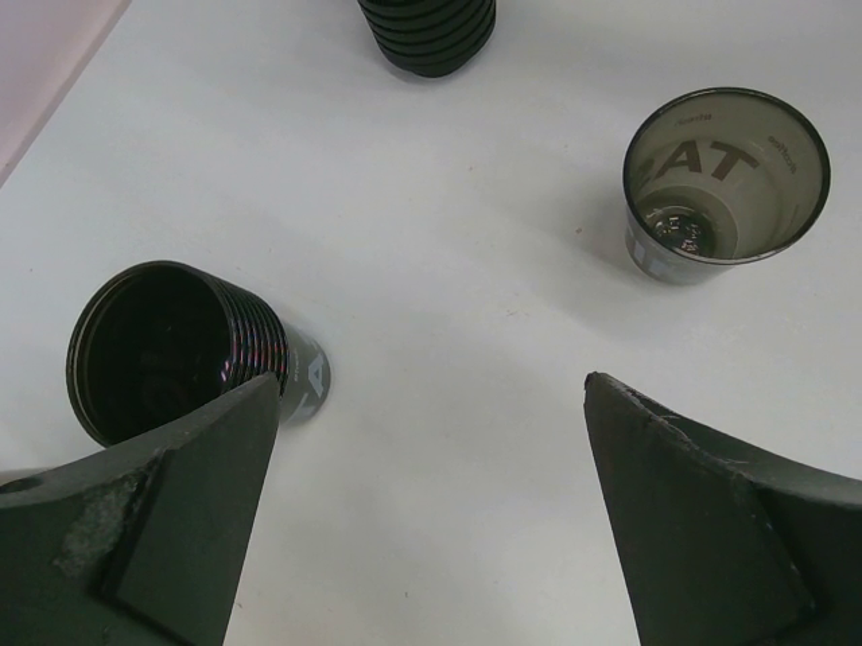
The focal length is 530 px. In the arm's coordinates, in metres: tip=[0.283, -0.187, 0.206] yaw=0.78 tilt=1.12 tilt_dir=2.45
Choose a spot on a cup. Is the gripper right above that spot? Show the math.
Cup: at (725, 168)
Spot straight below the gripper: (500, 422)
Gap right in the image ≈ 0.138 m
Gap up in the image ≈ 0.137 m
Image right, in the arm's axes = (cos(yaw), sin(yaw)) = (cos(0.78), sin(0.78)) = (0.711, 0.703)
Image up, in the arm's axes = (-sin(yaw), cos(yaw)) = (-0.703, 0.711)
Move = gap right * image right + gap up * image up = 0.138 * (0.711, 0.703) + 0.137 * (-0.703, 0.711) = (0.002, 0.194) m
Goal = tip + move = (0.283, -0.187) + (0.002, 0.194) = (0.285, 0.007) m
Length of the move = sqrt(0.002^2 + 0.194^2) = 0.194 m
Lined up (within 0.02 m)? 0.194 >= 0.02, so no
